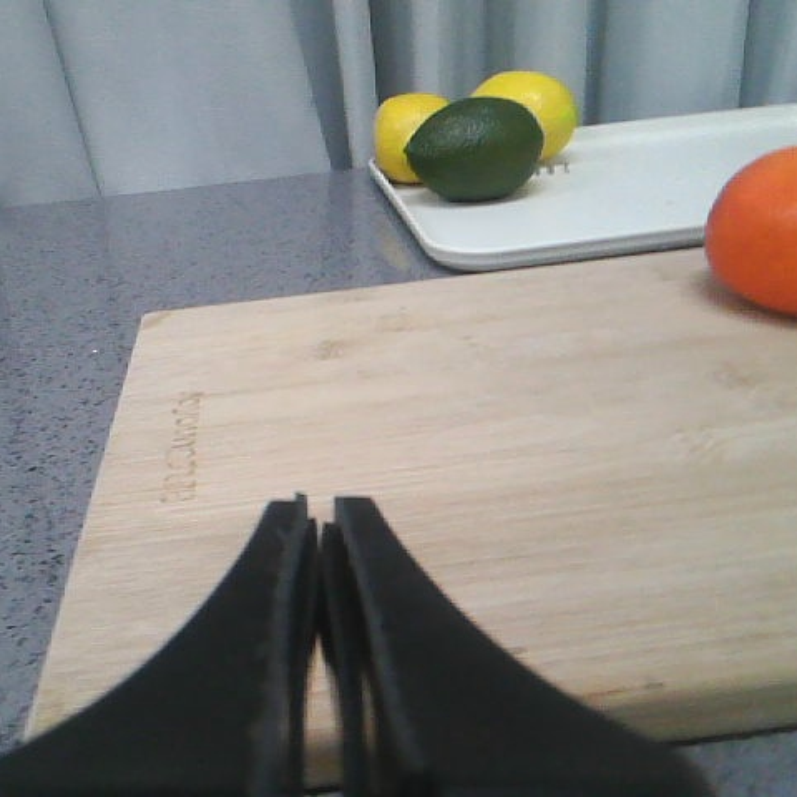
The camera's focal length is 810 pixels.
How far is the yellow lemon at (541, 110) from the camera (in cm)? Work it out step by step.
True size ≈ 7.0 cm
Edges: (500, 73), (571, 138)
Apparent size = √((571 - 500)² + (138 - 73)²) = 96 px
Distance = focal length · true size / apparent size = 810 · 7.0 / 96 = 59.1 cm
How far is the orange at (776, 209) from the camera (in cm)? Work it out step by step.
True size ≈ 6.2 cm
Edges: (776, 151), (776, 311)
Apparent size = 311 - 151 = 160 px
Distance = focal length · true size / apparent size = 810 · 6.2 / 160 = 31.4 cm
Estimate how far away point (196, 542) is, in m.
0.22
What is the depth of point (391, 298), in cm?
36.2
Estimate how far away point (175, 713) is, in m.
0.07
